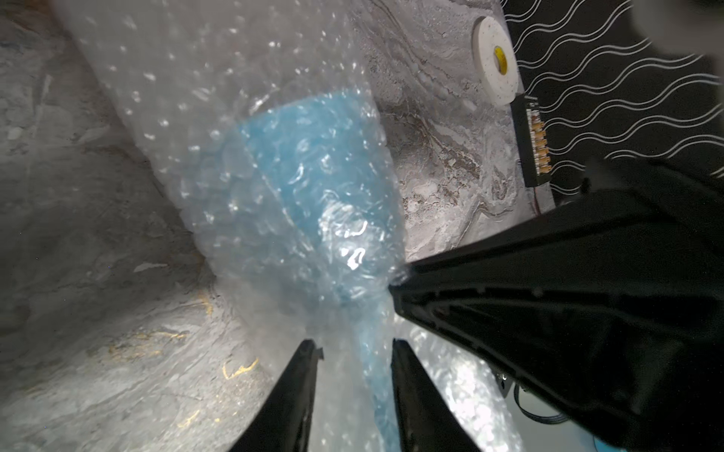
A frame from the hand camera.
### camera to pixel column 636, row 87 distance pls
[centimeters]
40.1

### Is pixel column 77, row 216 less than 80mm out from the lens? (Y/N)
N.

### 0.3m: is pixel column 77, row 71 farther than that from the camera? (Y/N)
N.

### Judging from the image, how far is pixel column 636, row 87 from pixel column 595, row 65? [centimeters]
6.7

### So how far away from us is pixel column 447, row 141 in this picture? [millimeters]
310

